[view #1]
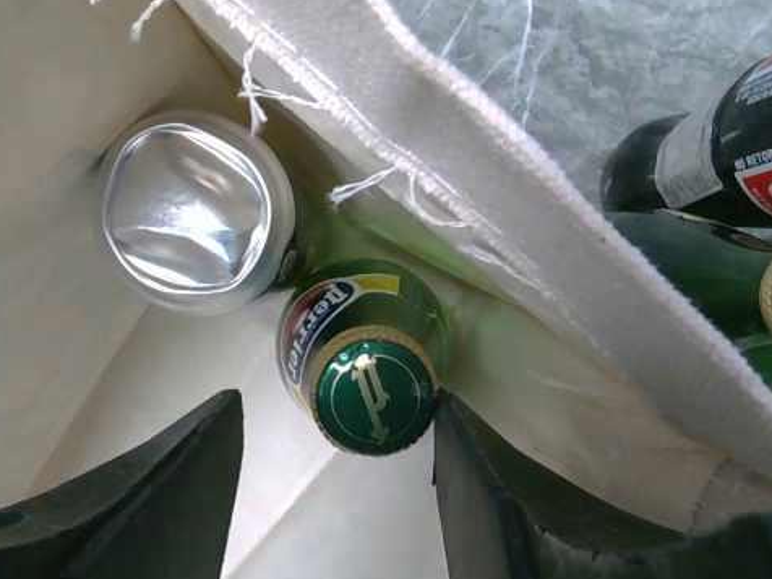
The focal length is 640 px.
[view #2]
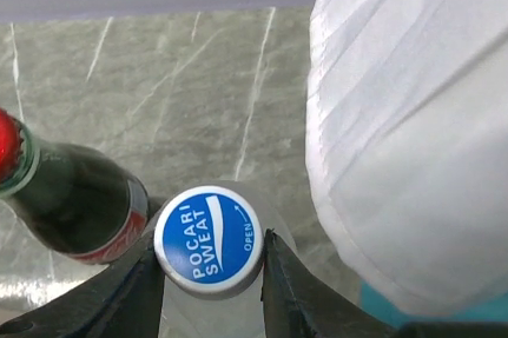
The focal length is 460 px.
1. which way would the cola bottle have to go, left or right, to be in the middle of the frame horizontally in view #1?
left
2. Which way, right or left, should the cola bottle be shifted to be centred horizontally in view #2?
right
